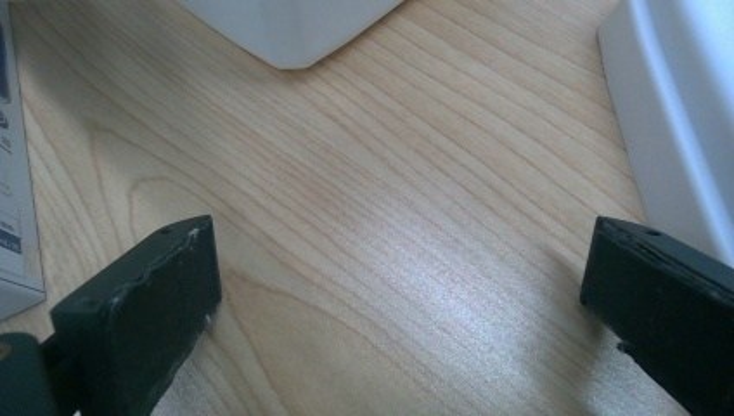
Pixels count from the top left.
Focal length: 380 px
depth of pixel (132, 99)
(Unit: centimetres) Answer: ~12.8 centimetres
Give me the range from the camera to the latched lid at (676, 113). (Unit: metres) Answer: ~0.101 metres
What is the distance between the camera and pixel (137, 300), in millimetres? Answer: ~58 millimetres
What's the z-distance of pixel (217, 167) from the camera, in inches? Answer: ~4.6 inches
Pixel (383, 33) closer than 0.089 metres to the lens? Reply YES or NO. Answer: NO
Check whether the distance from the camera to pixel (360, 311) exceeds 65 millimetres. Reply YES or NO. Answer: YES
